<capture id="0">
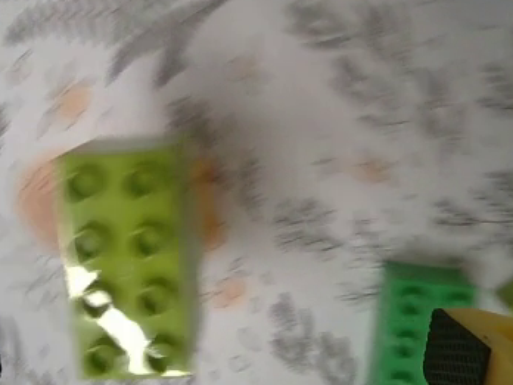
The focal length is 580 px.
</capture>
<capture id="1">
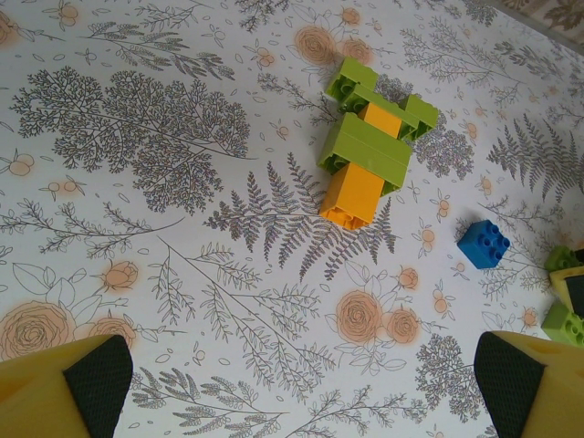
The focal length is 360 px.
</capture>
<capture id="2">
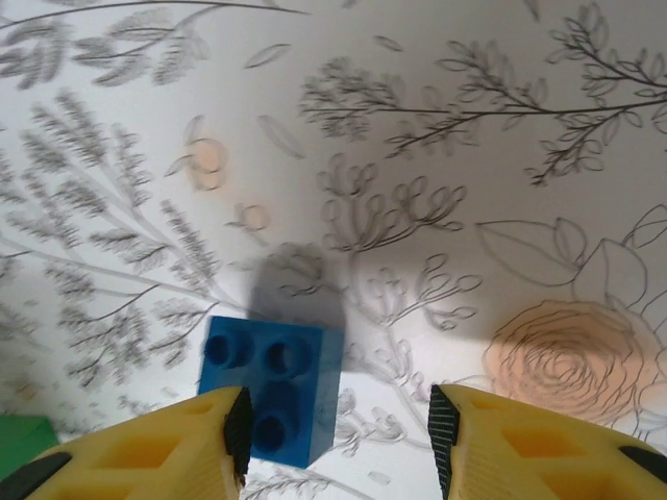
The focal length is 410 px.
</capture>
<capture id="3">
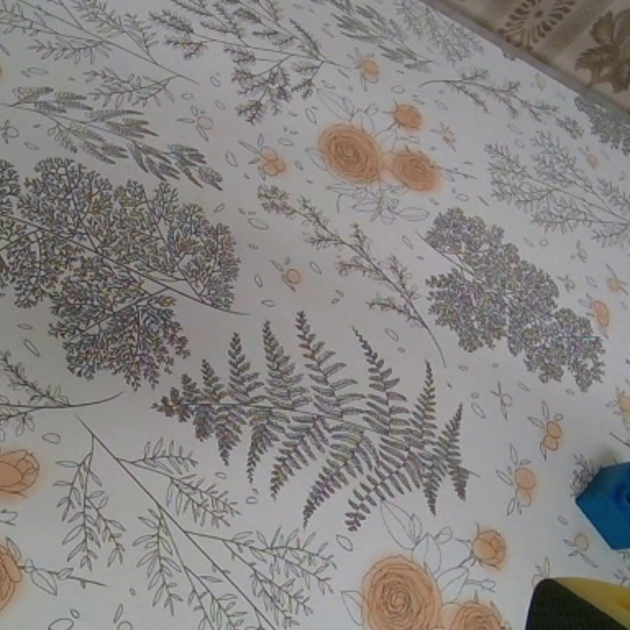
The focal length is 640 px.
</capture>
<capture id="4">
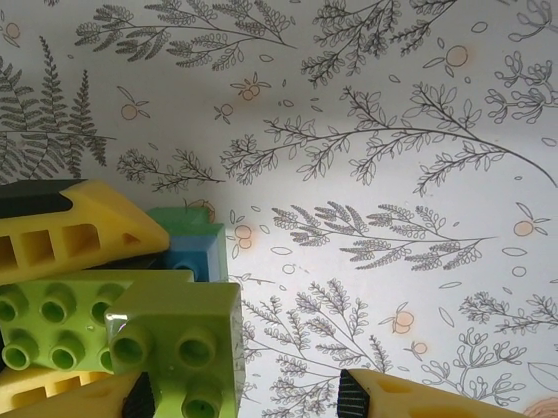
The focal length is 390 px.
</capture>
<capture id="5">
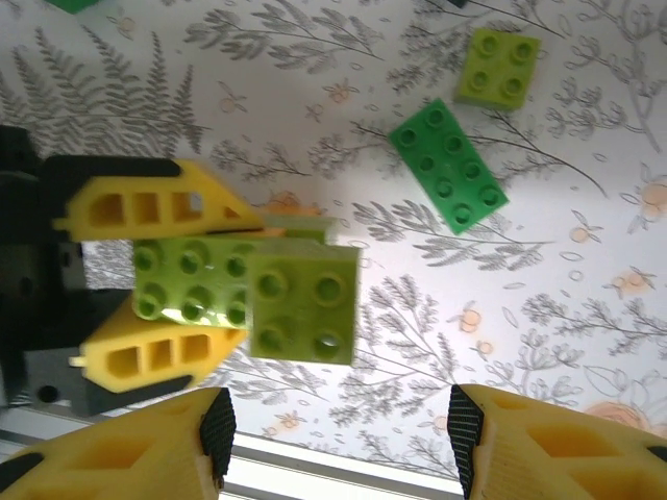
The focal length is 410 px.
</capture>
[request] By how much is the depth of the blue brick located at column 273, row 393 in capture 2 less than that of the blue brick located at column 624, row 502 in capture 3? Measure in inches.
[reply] 8.4 inches
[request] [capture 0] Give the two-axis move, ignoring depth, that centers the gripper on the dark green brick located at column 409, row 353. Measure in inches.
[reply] 2.9 inches to the right / 3.6 inches down
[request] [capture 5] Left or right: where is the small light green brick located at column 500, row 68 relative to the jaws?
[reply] Right
